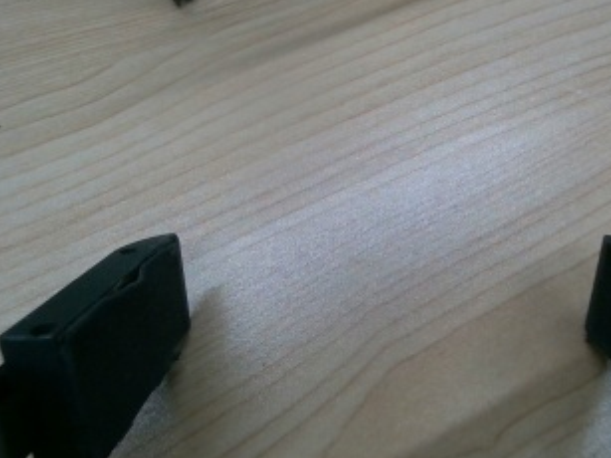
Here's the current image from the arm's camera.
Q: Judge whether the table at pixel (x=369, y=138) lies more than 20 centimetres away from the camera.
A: Nope.
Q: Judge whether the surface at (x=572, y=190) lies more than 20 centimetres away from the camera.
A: Nope.
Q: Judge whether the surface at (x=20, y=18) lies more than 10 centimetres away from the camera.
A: Yep.
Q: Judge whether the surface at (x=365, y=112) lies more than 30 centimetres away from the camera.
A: Nope.
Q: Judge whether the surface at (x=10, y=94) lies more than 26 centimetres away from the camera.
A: Nope.
